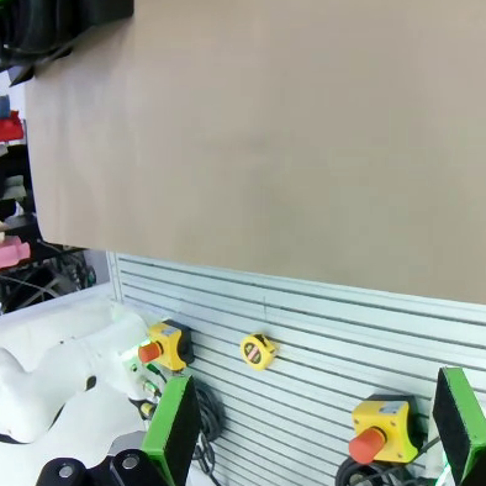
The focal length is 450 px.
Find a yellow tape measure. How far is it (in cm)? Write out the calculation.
Position in the image: (258, 350)
Endpoints: (244, 338), (269, 363)
Apparent span = sqrt((269 - 244)**2 + (363 - 338)**2) = 35 px
Real span ~ 5.9 cm
Distance = focal length * real span / apparent span = 450 * 5.9 / 35 = 75.9 cm
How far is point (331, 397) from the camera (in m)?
0.679
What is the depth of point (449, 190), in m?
0.355
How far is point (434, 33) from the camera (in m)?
0.327
